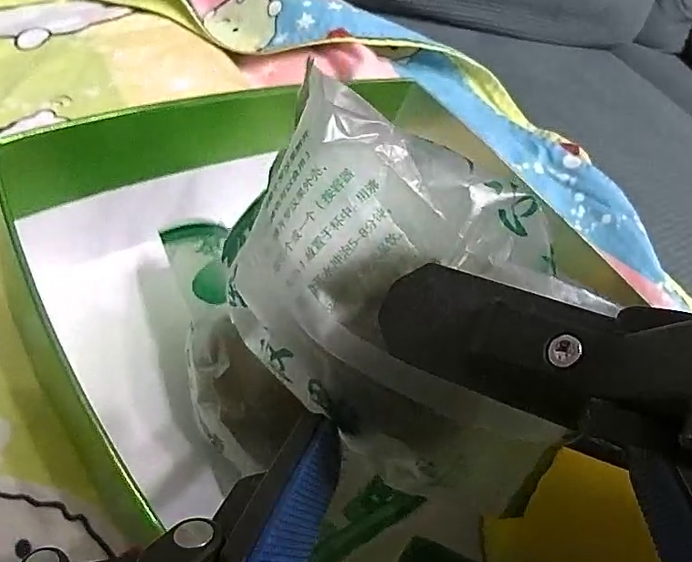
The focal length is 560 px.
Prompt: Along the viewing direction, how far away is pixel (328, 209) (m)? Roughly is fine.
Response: 0.11 m

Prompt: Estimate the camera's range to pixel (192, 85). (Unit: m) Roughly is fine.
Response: 0.33 m

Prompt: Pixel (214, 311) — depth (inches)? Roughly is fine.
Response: 6 in

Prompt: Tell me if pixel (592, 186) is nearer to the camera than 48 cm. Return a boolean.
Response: True

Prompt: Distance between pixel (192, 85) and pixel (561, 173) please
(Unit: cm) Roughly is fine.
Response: 25 cm

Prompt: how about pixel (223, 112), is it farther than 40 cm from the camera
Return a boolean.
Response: False

